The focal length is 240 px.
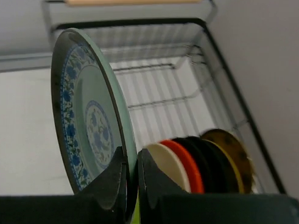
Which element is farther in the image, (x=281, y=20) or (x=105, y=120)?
(x=281, y=20)

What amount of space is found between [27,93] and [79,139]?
1.139ft

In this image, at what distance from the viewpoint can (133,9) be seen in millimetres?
504

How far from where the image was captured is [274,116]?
52.3 centimetres

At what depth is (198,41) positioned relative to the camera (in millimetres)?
612

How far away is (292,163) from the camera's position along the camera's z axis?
49.5cm

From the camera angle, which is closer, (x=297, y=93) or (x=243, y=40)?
(x=297, y=93)

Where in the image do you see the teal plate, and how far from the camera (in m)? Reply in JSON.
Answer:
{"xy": [87, 120], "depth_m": 0.197}

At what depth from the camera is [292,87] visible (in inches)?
18.78

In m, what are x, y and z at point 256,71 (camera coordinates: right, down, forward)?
(0.241, -0.091, 0.552)

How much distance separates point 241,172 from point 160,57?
1.107ft

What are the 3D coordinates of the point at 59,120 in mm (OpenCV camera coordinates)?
(-88, 8, 230)

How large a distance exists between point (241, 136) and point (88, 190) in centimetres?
56.5

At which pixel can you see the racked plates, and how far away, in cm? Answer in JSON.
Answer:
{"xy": [184, 166], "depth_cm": 37.1}

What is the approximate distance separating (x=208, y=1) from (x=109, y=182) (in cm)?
55.2

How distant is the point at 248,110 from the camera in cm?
42.9

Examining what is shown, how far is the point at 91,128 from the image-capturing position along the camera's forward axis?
19.3cm

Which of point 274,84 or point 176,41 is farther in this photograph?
point 176,41

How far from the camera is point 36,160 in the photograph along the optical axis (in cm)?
44.3
